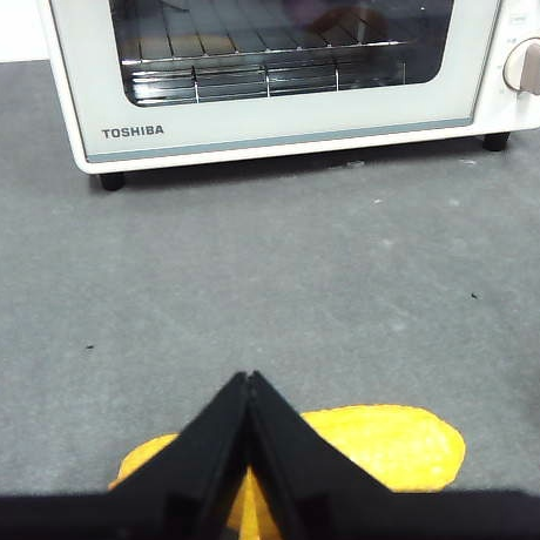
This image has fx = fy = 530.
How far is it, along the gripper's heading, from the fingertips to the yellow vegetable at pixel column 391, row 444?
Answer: 0.057 m
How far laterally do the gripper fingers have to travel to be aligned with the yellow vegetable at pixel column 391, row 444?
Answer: right by 0.051 m
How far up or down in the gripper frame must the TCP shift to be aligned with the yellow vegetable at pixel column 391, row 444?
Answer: down by 0.053 m
